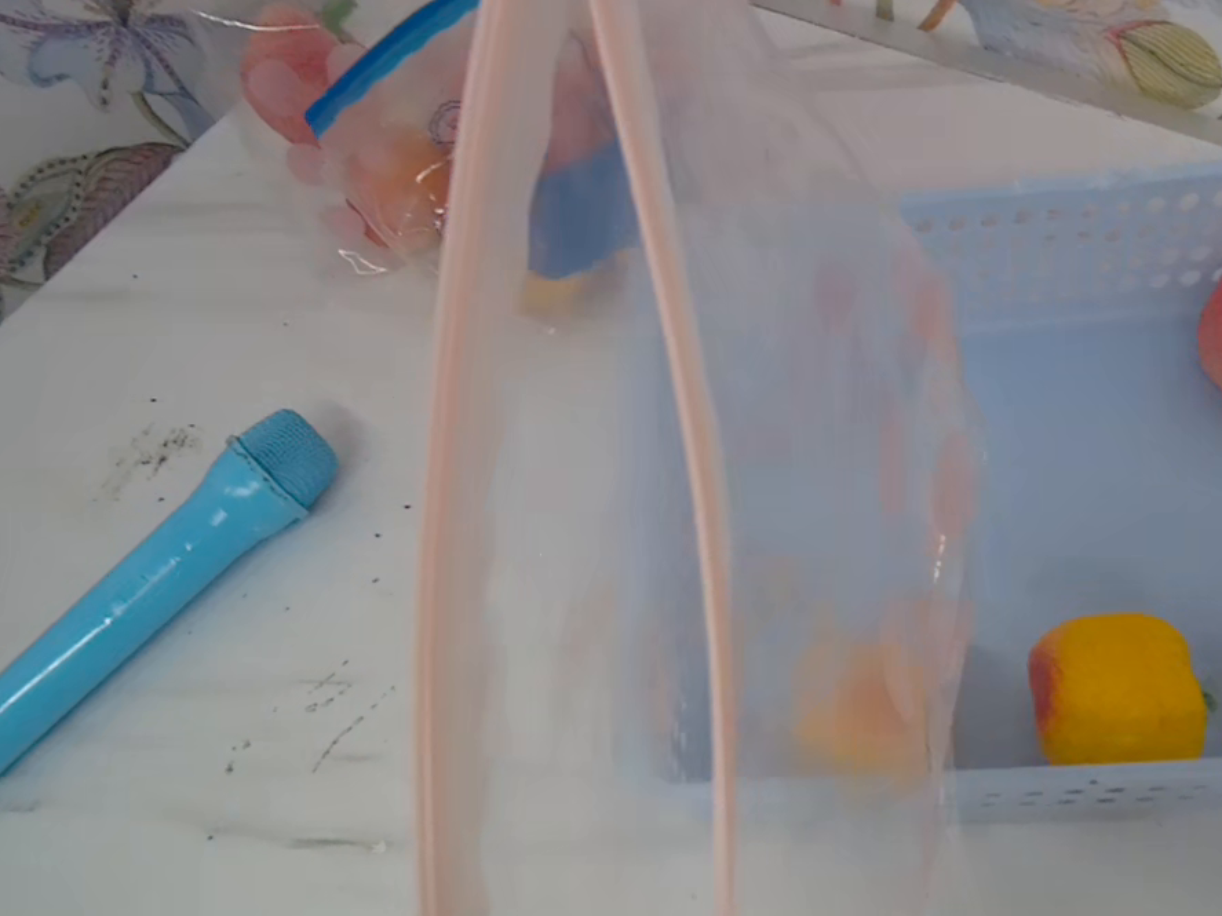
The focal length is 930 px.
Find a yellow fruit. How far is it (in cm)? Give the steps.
Position in the image: (1116, 690)
Opposite edges: (1114, 613), (1123, 763)
Span in pixels = sqrt((1123 - 1114)^2 + (763 - 613)^2) = 150 px
Physical span ≈ 5.2 cm
Depth = focal length * physical span / span in pixels = 930 * 5.2 / 150 = 32.2 cm
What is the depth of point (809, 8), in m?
0.632
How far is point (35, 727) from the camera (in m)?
0.434
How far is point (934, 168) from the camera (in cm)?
54.0
